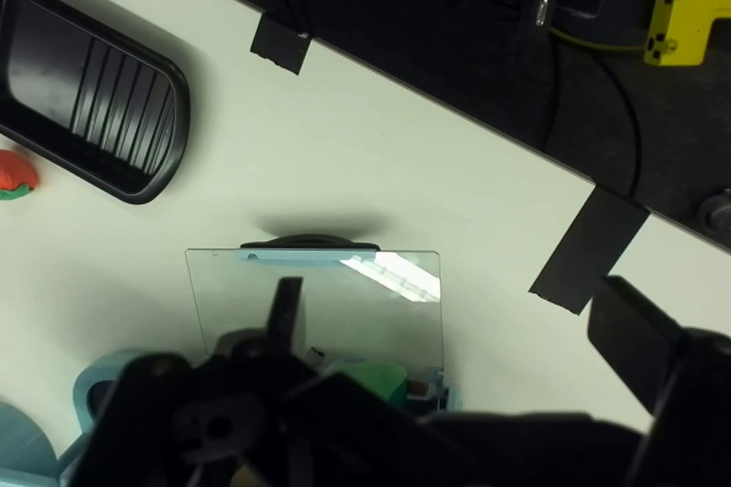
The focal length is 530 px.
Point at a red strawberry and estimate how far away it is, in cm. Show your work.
Pixel: (7, 174)
Endpoints: (9, 150), (9, 199)
Size in pixels = 199 − 150 = 49 px
Physical size ≈ 5.2 cm
Depth = focal length × physical size ÷ size in pixels = 530 × 5.2 ÷ 49 = 56.2 cm
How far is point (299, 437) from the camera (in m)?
0.094
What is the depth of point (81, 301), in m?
0.647
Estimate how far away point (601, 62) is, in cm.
114.0
